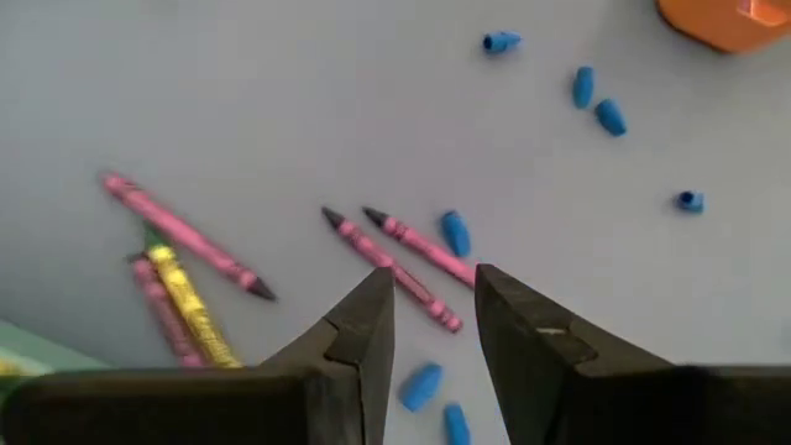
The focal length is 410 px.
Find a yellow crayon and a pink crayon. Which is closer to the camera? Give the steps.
Yellow crayon: pixel (190, 307), depth ≈ 17.8 cm
Pink crayon: pixel (375, 254), depth ≈ 20.6 cm
Depths: 17.8 < 20.6
Answer: yellow crayon
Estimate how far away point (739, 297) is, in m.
0.27
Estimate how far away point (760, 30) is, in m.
0.27
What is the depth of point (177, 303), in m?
0.18
